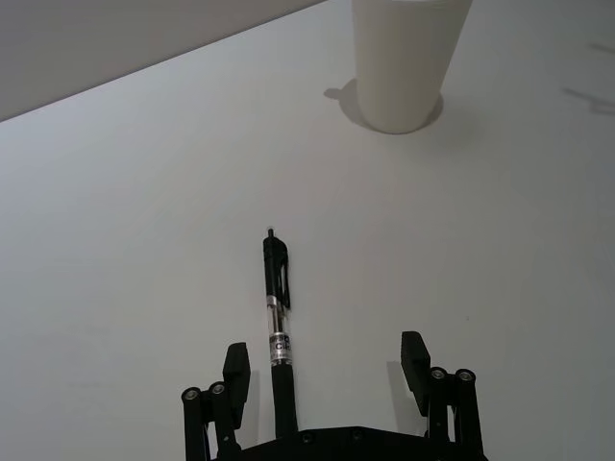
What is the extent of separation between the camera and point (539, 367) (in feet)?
0.66

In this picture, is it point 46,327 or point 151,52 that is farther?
point 151,52

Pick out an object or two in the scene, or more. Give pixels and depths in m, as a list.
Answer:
- black pen (277, 306): 0.220 m

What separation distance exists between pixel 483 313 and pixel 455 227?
0.06 meters

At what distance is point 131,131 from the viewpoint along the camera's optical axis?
0.33m

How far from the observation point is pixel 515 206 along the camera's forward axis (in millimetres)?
266

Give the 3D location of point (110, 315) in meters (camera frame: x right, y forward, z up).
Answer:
(-0.121, 0.228, -0.055)

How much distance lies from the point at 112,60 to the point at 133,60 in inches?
0.76

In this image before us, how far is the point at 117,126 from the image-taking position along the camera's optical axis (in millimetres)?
335

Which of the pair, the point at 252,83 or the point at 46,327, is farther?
the point at 252,83

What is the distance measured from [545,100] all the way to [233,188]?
284 mm

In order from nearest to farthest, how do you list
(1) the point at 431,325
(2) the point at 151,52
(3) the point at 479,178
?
(1) the point at 431,325 → (3) the point at 479,178 → (2) the point at 151,52

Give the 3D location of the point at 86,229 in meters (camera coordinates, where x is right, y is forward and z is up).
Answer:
(-0.159, 0.268, -0.003)

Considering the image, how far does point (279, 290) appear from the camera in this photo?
22.7 centimetres

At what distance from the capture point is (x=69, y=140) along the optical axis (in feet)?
1.07

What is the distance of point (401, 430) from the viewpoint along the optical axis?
18.7 cm

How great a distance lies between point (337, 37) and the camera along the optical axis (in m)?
0.41

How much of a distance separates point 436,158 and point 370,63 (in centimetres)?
8.9
